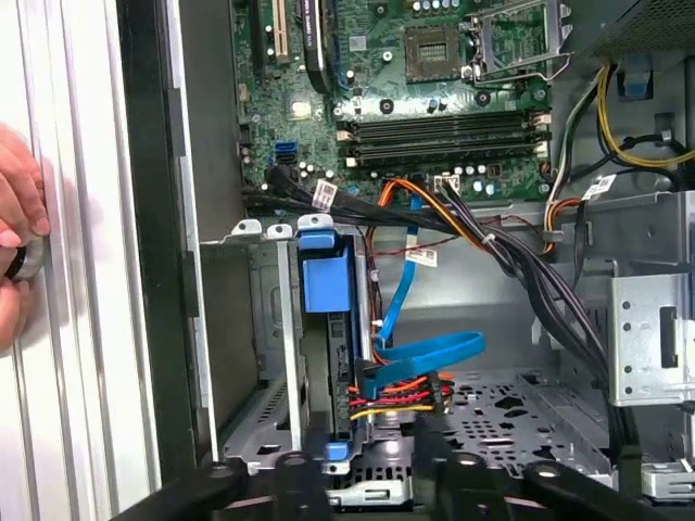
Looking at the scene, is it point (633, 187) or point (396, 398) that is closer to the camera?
point (396, 398)

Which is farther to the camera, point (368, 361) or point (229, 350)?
point (229, 350)

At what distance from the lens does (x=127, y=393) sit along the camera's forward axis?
0.39 metres

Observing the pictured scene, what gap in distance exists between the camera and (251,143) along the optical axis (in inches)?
13.54

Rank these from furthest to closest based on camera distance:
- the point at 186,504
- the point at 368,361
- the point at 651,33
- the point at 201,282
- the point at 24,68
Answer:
1. the point at 24,68
2. the point at 651,33
3. the point at 201,282
4. the point at 368,361
5. the point at 186,504

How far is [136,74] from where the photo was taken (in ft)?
0.64

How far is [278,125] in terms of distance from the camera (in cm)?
34.8

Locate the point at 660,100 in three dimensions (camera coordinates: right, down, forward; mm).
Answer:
(248, -130, 335)

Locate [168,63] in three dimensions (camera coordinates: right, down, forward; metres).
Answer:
(-0.082, -0.094, 0.199)

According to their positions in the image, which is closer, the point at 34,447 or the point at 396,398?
the point at 396,398

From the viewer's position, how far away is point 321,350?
218 mm

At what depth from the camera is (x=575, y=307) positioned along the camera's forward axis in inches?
9.83

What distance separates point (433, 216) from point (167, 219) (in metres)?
0.17

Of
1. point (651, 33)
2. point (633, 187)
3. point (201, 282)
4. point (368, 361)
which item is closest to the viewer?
point (368, 361)

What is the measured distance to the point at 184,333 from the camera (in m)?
0.20

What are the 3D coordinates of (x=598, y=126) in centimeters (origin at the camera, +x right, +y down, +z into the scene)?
(18.5, -10.1, 31.1)

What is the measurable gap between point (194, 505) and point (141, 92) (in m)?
0.18

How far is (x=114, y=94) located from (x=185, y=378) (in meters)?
0.30

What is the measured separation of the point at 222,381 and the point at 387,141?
0.21 m

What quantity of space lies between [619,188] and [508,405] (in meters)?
0.17

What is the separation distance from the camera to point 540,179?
1.100 feet

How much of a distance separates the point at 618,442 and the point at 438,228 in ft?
0.52

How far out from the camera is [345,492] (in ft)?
0.68
